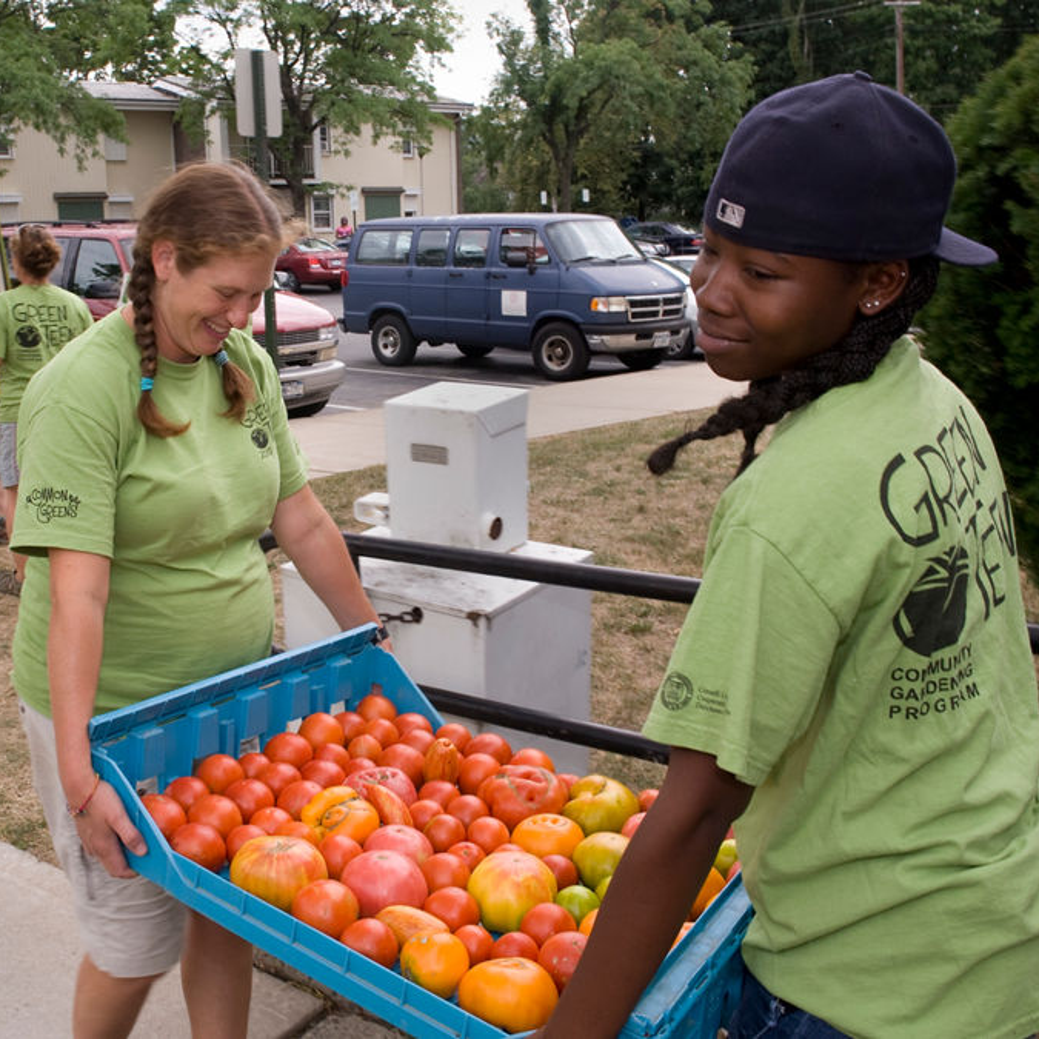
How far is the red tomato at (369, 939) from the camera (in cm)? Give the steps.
Edge pixels: (345, 928), (398, 957)
Physical size ~ 8.8 cm
Apparent size = sqrt((398 - 345)**2 + (957 - 928)**2) = 60 px
Focal length ~ 1340 px
Depth = focal length * physical size / apparent size = 1340 * 8.8 / 60 = 196.5 cm
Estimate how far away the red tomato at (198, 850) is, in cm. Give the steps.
Edge pixels: (174, 832), (226, 861)
Physical size ~ 10.0 cm
Apparent size = sqrt((226 - 174)**2 + (861 - 832)**2) = 60 px
Depth = focal length * physical size / apparent size = 1340 * 10.0 / 60 = 223.3 cm
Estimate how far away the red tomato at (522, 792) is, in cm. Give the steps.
Edge pixels: (486, 803), (559, 780)
Physical size ~ 13.8 cm
Apparent size = sqrt((559 - 486)**2 + (803 - 780)**2) = 77 px
Depth = focal length * physical size / apparent size = 1340 * 13.8 / 77 = 240.2 cm
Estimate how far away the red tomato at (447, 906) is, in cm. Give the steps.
Edge pixels: (433, 891), (477, 923)
Physical size ~ 8.4 cm
Apparent size = sqrt((477 - 433)**2 + (923 - 891)**2) = 54 px
Depth = focal length * physical size / apparent size = 1340 * 8.4 / 54 = 208.4 cm
